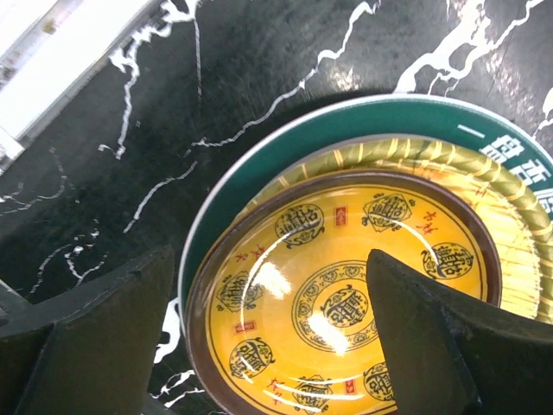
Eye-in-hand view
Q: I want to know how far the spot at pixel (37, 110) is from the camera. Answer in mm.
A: Around 175 millimeters.
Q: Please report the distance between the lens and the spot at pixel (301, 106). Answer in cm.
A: Around 17.5 centimeters.
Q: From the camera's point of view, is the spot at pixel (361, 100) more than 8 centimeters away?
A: Yes.
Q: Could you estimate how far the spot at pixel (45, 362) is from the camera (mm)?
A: Around 66 millimeters.
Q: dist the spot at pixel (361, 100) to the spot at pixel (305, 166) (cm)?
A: Around 3.5 centimeters.
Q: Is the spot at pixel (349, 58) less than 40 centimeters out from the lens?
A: Yes.
